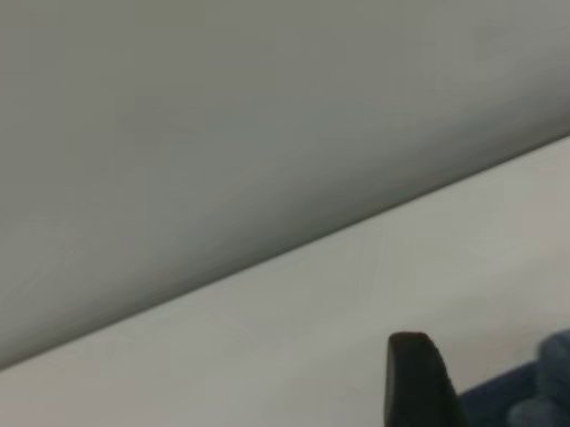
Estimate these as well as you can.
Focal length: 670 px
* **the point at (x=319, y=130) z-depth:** 0.606 m
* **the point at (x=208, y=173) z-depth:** 0.592 m
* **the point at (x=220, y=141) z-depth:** 0.571 m
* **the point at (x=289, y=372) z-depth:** 0.538 m
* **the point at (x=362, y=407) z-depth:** 0.501 m
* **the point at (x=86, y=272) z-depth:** 0.618 m
